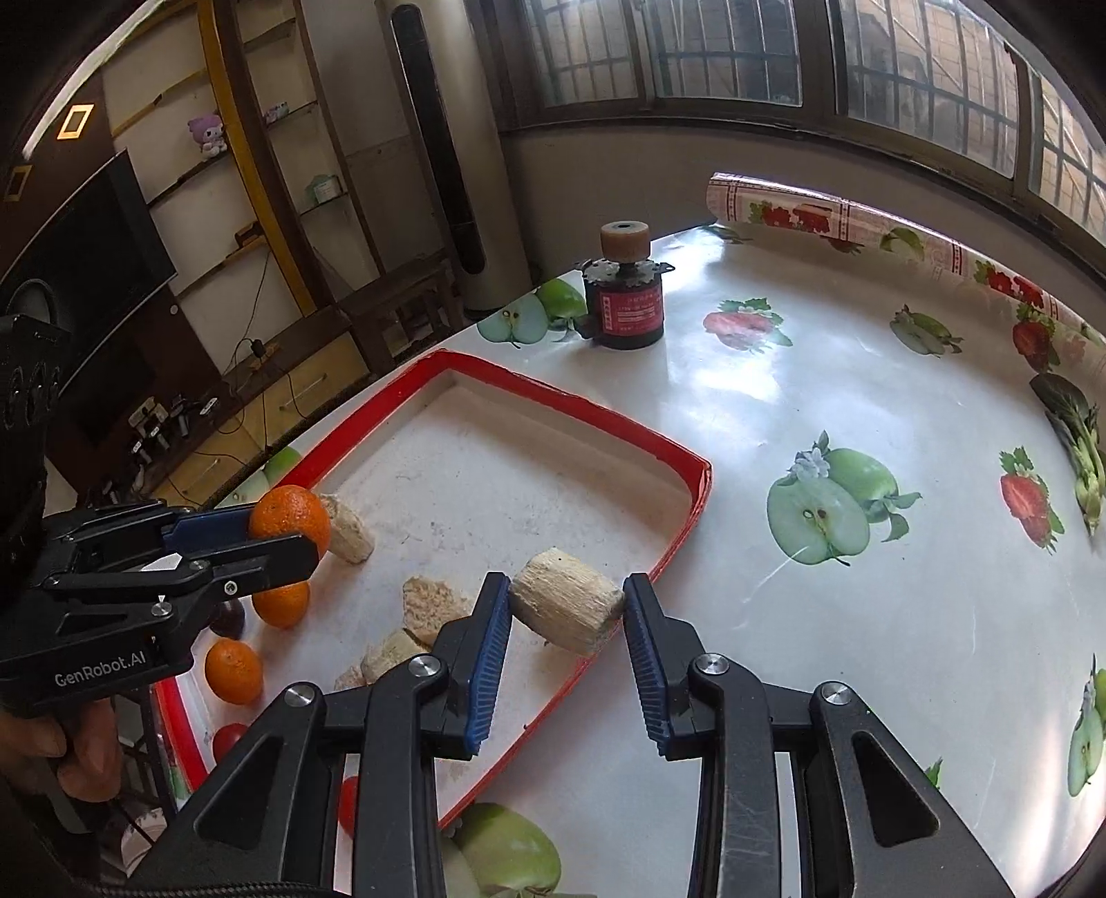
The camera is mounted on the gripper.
Could the gripper sweep through the whole left half of the photo and hit the dark fruit at column 228, row 615? -> Yes
Does the dark fruit at column 228, row 615 miss out on being the less distant of it and the rough beige chunk at column 558, row 597 from the lens? -> Yes
Would pushing the dark fruit at column 228, row 615 toward the rough beige chunk at column 558, row 597 send it rightward in this image? -> Yes
An arrow drawn on the photo from the rough beige chunk at column 558, row 597 to the pale sugarcane chunk at column 389, row 650 points which way horizontally, right or left? -> Left
Of the dark fruit at column 228, row 615 and the rough beige chunk at column 558, row 597, is the rough beige chunk at column 558, row 597 the one that isn't nearer the camera? -> No
